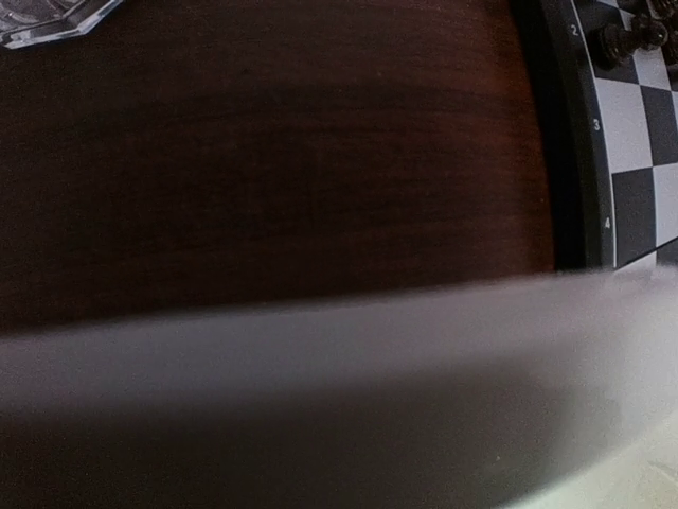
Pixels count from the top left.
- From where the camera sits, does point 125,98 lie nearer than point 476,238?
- Yes.
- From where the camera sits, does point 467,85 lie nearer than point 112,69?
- No.
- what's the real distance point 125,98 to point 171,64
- The distance is about 1.4 cm.
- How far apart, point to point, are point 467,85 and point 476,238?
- My estimate is 4.5 cm.
